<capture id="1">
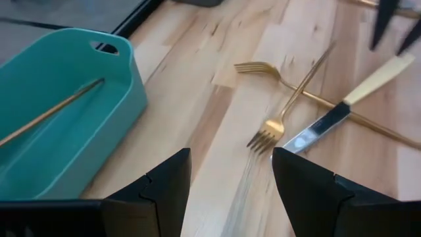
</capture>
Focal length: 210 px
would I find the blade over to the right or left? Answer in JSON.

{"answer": "right"}

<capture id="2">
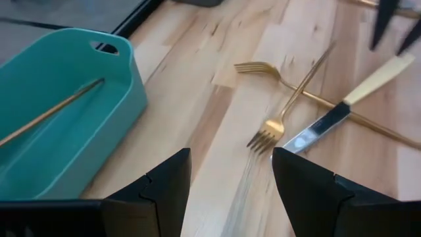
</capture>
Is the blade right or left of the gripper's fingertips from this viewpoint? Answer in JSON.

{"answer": "right"}

